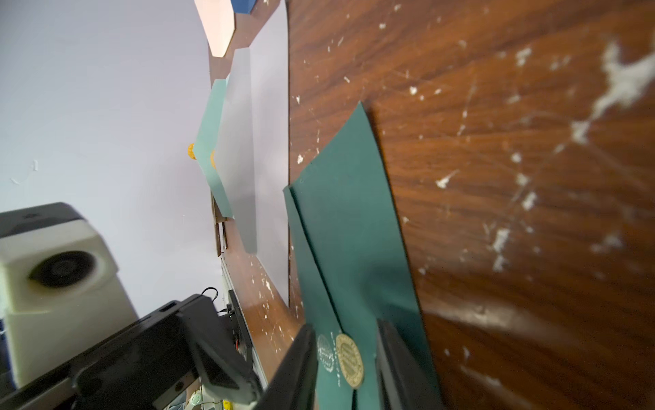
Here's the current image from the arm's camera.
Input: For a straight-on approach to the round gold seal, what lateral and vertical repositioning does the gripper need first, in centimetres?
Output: 0.7 cm right, 4.2 cm down
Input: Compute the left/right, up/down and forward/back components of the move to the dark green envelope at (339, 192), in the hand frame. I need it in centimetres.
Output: 0.1 cm right, 3.8 cm up, 5.1 cm forward
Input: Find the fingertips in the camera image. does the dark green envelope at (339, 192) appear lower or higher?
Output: higher
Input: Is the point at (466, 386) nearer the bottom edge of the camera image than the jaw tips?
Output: yes
